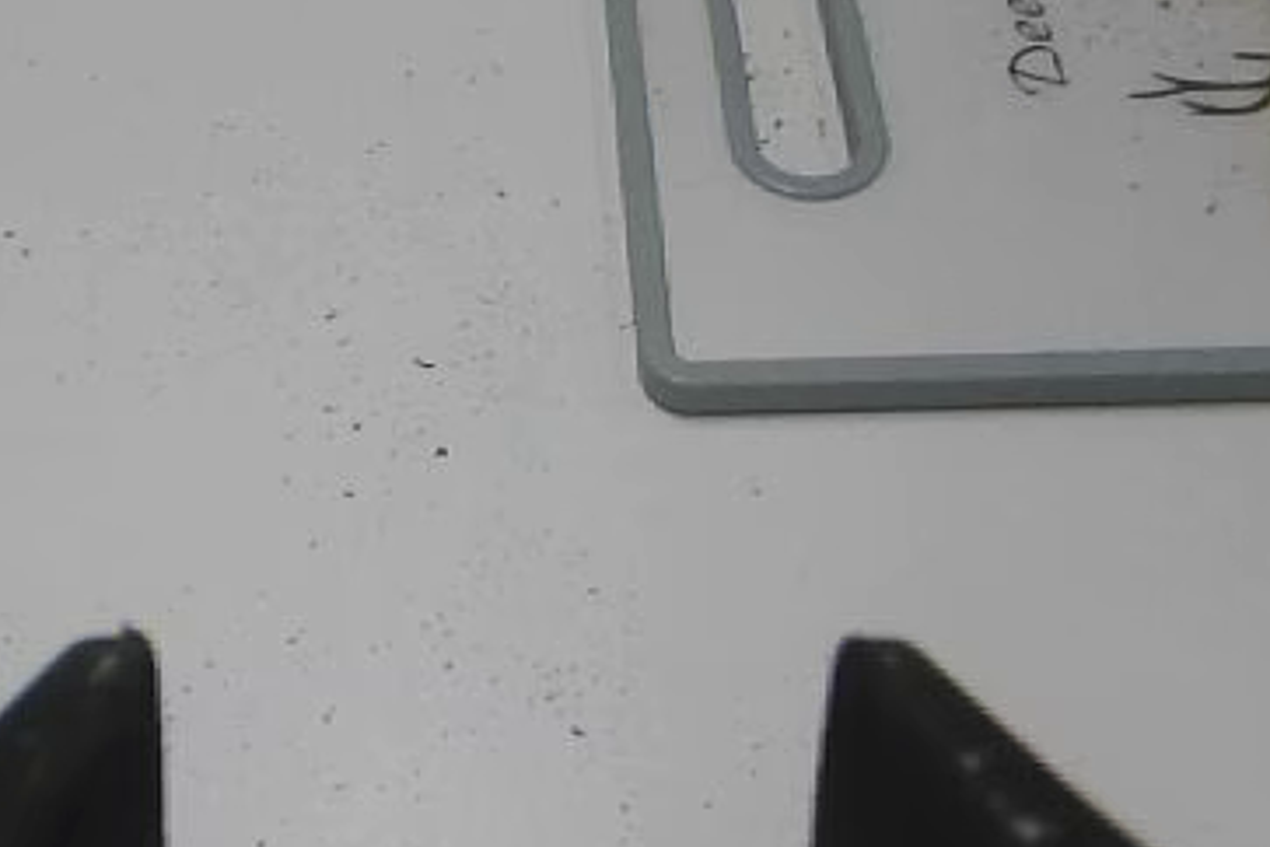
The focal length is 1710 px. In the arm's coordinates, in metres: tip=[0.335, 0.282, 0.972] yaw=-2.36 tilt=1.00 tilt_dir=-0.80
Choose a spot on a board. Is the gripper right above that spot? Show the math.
Board: at (974, 274)
Going straight down, the gripper lands: below the picture
Offset right in the picture ≈ 0.125 m
Offset up in the picture ≈ 0.213 m
Picture right, in the arm's axes = (cos(yaw), sin(yaw)) = (cos(-2.36), sin(-2.36)) = (-0.710, -0.704)
Picture up, in the arm's axes = (-sin(yaw), cos(yaw)) = (0.704, -0.710)
Move = offset right × picture right + offset up × picture up = 0.125 × (-0.710, -0.704) + 0.213 × (0.704, -0.710) = (0.061, -0.239) m
Goal = tip + move = (0.335, 0.282) + (0.061, -0.239) = (0.396, 0.043) m
Distance to move = √(0.061² + (-0.239)²) = 0.247 m
Lined up (within 0.02 m)? 0.247 ≥ 0.02, so no
